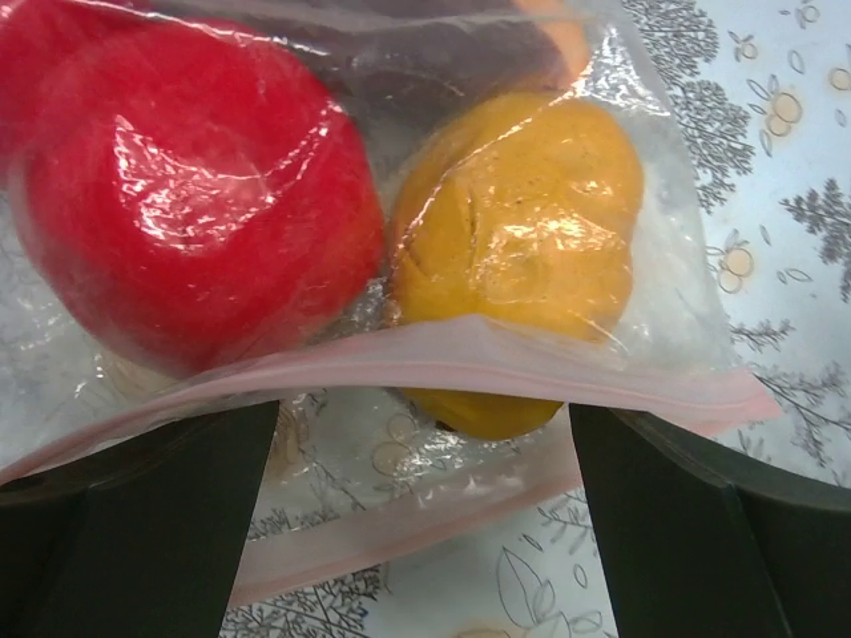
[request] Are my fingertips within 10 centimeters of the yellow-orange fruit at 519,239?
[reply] Yes.
